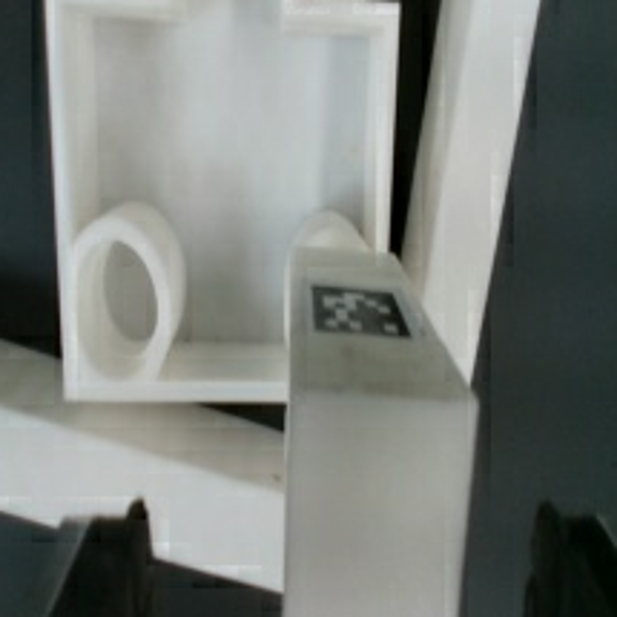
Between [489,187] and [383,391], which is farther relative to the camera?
[489,187]

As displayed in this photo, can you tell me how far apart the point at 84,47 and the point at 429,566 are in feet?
0.466

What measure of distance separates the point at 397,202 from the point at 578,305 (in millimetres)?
83

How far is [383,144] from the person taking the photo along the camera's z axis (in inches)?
6.01

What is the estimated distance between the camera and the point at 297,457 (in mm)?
78

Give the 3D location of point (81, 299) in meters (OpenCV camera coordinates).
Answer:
(-0.076, -0.002, 0.154)

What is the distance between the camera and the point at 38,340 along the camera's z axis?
17.3 centimetres

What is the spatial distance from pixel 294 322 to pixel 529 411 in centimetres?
13.9

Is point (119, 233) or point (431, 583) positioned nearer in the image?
point (431, 583)

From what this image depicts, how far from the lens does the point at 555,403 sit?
19.5 cm

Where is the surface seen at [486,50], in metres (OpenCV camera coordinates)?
(0.056, -0.046, 0.144)

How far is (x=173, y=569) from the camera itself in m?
0.188

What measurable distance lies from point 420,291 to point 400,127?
0.039 metres

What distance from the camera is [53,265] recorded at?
170 mm

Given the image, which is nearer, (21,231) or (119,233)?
(119,233)

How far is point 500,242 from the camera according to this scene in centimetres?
18.3

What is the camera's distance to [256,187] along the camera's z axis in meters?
0.173

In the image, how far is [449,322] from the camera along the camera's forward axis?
0.157 meters

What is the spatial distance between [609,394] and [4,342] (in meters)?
0.247

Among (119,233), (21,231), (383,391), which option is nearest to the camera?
(383,391)

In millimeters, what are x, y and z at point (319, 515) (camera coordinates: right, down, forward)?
(2, 20, 80)

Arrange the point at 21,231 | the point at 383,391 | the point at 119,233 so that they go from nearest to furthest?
the point at 383,391
the point at 119,233
the point at 21,231

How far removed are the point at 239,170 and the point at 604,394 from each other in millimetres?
165
